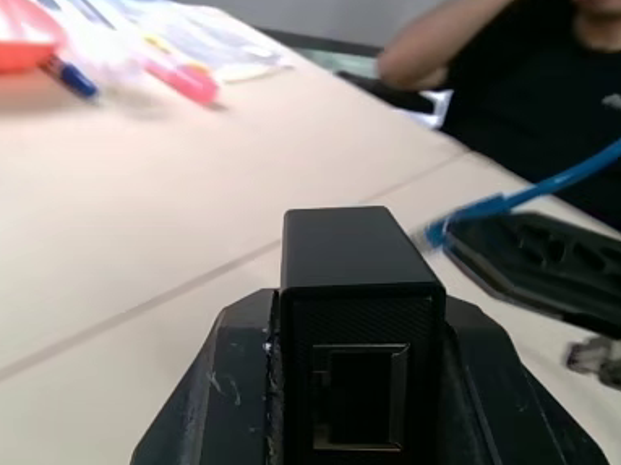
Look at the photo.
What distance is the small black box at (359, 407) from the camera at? Depth: 7.8 centimetres.
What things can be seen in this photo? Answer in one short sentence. A black boxy object, black gripper parts, a blue cable, a pink marker-like item, a blue-capped item, a red object, clear plastic and a person in a dark shirt are around a pale table.
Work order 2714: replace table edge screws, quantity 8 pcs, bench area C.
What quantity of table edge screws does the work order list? 8 pcs
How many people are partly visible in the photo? One person
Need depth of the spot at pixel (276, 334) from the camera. Around 7.8 centimetres.
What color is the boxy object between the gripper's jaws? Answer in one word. Black
